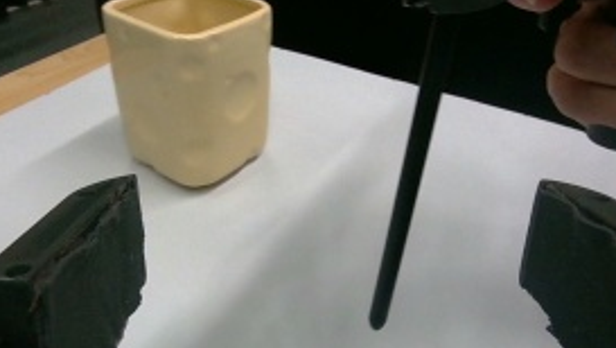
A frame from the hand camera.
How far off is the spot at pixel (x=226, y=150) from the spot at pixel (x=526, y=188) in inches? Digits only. 9
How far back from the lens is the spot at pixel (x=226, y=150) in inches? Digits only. 13
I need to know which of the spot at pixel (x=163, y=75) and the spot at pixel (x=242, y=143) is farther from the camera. spot at pixel (x=242, y=143)
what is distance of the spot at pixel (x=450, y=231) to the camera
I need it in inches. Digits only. 13
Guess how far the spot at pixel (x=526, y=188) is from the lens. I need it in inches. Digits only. 15
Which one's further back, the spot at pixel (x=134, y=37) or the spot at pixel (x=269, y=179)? spot at pixel (x=269, y=179)
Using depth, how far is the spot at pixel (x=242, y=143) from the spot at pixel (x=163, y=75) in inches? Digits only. 3
